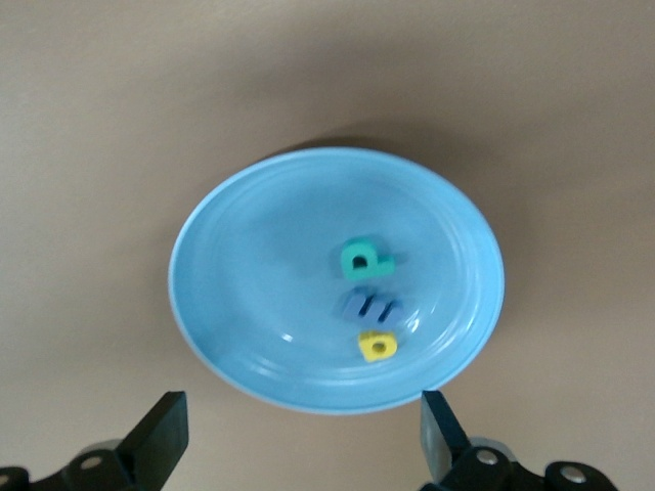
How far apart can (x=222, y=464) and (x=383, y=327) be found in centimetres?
23.1

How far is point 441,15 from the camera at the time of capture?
18.0 cm

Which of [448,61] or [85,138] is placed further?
[85,138]

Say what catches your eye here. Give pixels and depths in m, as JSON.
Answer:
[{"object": "blue plate", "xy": [206, 308], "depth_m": 0.252}]

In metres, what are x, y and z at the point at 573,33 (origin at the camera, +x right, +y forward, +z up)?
(0.113, 0.182, 0.101)

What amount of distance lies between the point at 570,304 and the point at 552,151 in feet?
0.367

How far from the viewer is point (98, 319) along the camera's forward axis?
0.924ft

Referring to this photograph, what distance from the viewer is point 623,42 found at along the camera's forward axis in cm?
18.4

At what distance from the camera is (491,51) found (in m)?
0.187

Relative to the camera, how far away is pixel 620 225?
0.763 feet

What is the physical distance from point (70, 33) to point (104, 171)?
0.069m

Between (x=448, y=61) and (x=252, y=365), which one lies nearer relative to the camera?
(x=448, y=61)

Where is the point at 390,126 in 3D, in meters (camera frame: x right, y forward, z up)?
(0.031, 0.206, 0.064)

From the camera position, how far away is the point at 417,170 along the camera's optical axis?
0.622 feet

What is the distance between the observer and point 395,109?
0.202 m

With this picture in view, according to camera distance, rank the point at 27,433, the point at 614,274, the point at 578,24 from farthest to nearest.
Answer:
the point at 27,433 → the point at 614,274 → the point at 578,24

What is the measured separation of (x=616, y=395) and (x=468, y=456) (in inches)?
11.09

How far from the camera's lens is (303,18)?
18.2cm
